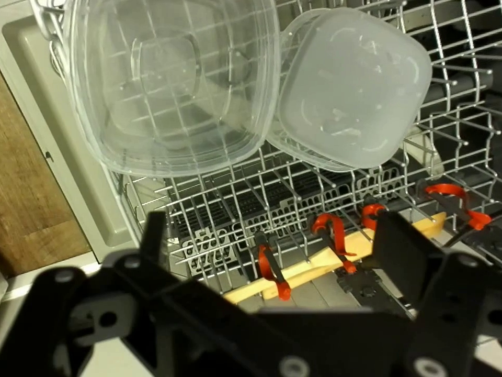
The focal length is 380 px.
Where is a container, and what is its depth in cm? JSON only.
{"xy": [174, 61], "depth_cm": 42.3}
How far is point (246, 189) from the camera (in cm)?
52.6
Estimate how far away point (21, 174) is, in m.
0.986
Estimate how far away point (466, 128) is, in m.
0.556
